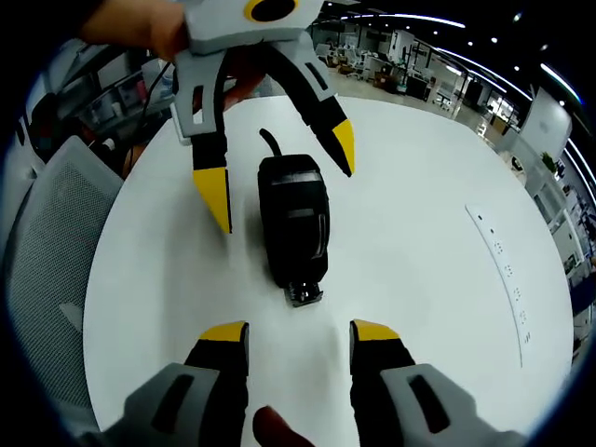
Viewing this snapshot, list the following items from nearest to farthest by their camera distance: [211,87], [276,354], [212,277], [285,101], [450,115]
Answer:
1. [211,87]
2. [276,354]
3. [212,277]
4. [285,101]
5. [450,115]

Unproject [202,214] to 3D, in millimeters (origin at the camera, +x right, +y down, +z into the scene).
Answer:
(-111, -18, 202)

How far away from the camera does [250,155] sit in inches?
10.49

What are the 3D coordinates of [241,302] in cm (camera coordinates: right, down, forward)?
(-5.0, 6.0, 15.2)

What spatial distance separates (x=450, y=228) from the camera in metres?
0.208

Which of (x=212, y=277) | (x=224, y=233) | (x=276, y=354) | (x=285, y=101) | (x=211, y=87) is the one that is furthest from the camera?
(x=285, y=101)

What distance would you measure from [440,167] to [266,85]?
82.4 cm

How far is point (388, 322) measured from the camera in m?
0.145

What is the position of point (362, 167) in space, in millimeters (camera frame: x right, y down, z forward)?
(88, -91, 262)

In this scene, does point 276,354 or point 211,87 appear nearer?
point 211,87

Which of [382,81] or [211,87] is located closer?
[211,87]

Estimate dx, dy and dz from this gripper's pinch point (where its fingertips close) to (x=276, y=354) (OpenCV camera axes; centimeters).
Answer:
(-2.3, 3.3, 0.4)

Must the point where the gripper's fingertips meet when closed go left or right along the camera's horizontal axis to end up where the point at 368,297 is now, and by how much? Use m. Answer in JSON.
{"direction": "right", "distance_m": 0.054}

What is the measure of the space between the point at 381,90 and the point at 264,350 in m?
4.660

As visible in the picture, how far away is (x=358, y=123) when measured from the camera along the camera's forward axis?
352 millimetres

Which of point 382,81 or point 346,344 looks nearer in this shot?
point 346,344

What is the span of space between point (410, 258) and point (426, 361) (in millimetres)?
108

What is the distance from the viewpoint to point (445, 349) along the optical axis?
12.5 centimetres

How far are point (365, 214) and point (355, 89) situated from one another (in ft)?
12.788

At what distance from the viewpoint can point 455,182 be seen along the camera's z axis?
0.269 metres

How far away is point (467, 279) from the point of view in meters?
0.166

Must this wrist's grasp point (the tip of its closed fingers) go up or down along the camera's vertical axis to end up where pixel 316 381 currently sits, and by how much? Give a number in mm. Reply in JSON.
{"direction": "down", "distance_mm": 53}

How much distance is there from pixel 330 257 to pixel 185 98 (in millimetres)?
173

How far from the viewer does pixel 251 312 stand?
14.8 cm

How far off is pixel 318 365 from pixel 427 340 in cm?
10.3

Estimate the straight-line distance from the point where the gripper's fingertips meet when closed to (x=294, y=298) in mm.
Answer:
22

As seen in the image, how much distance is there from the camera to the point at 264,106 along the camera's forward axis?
38.9cm
